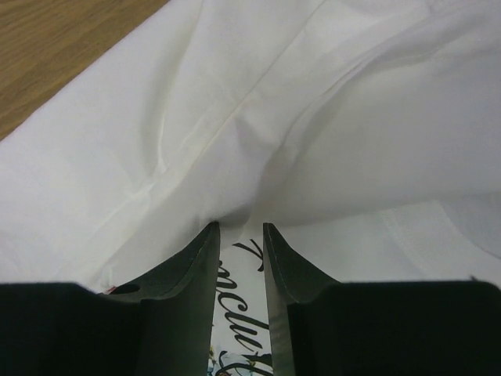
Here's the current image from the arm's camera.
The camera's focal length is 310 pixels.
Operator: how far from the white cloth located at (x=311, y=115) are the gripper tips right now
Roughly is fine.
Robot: 0.07 m
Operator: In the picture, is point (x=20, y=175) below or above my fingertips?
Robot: above
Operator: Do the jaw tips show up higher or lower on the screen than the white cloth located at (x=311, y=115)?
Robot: lower
